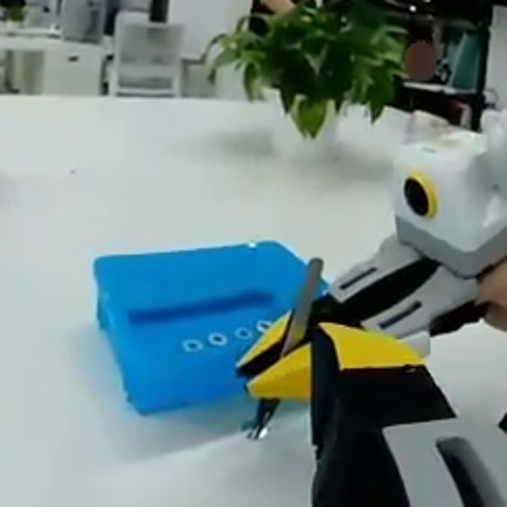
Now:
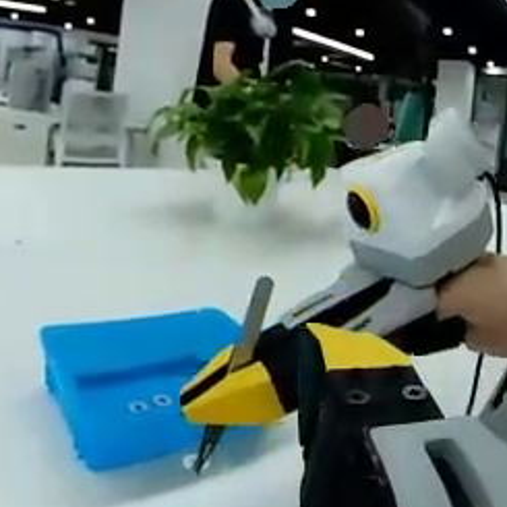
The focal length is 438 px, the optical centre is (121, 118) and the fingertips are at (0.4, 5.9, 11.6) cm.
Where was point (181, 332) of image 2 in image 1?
[238, 266]
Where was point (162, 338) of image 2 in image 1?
[219, 272]
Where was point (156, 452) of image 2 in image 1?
[209, 395]
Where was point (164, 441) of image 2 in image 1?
[218, 385]
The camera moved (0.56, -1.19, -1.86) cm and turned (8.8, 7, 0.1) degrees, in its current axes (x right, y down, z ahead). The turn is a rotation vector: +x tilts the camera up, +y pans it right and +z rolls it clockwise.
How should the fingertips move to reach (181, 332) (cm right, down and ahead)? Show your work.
Same point in image 1: (238, 266)
Lens distortion: too large to triangulate
Depth by eye ≈ 34.7 cm
Right of the camera ≈ 5.2 cm
Down from the camera ≈ 18.6 cm
Offset = (right, down, depth) − fingertips = (5.2, 18.6, 34.7) − (0.4, 5.9, 11.6) = (4.8, 12.7, 23.1) cm
If I closed now, would that point be between the fingertips? no
